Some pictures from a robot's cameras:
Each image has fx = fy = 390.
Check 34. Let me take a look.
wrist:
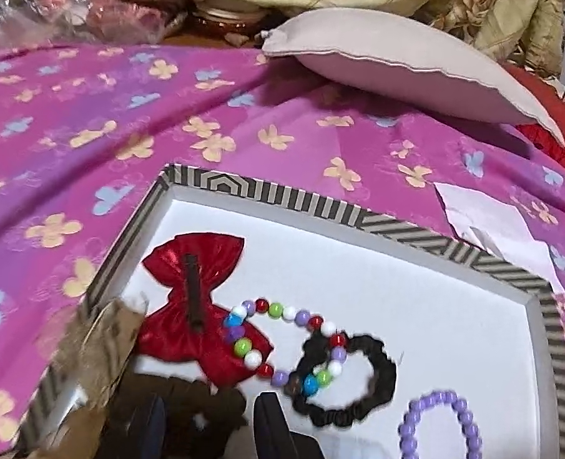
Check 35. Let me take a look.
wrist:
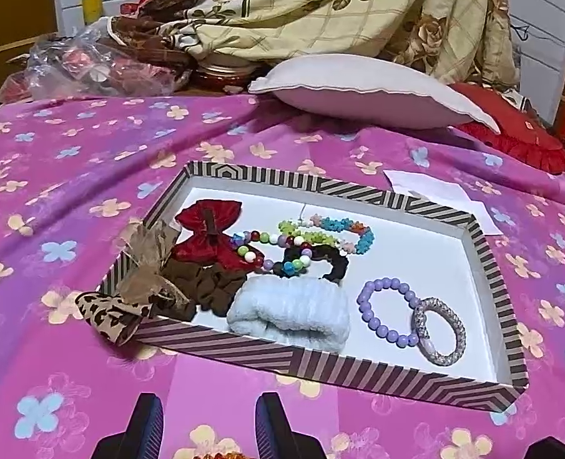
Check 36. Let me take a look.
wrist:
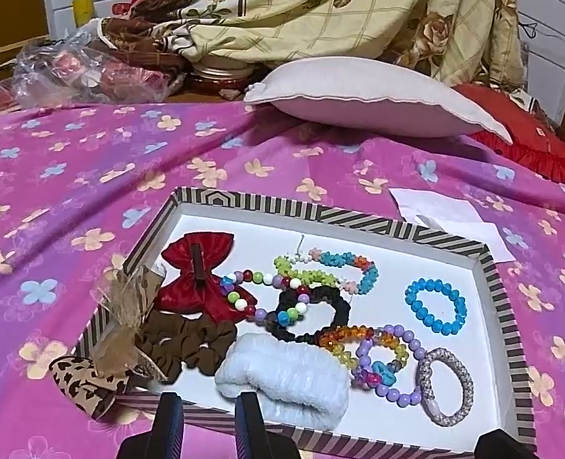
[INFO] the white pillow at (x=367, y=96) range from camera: 0.51 m
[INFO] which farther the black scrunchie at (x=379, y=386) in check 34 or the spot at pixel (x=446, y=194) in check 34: the spot at pixel (x=446, y=194) in check 34
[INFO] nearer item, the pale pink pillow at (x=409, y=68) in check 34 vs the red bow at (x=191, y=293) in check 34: the red bow
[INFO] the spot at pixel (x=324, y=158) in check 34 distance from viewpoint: 0.37 m
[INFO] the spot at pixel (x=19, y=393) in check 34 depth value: 0.17 m
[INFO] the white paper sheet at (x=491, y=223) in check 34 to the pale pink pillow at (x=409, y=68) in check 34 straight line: 0.19 m
